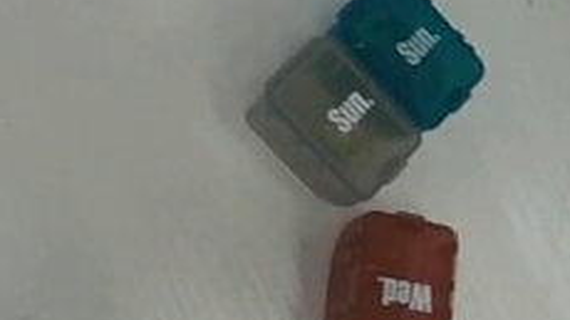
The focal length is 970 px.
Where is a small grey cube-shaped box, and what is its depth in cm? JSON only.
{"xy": [325, 115], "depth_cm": 24.3}
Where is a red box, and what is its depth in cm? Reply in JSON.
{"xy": [392, 269], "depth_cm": 24.2}
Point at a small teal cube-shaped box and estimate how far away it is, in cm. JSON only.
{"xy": [392, 28], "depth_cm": 25.4}
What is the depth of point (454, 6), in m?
0.290
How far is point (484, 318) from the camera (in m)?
0.276
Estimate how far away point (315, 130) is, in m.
0.241
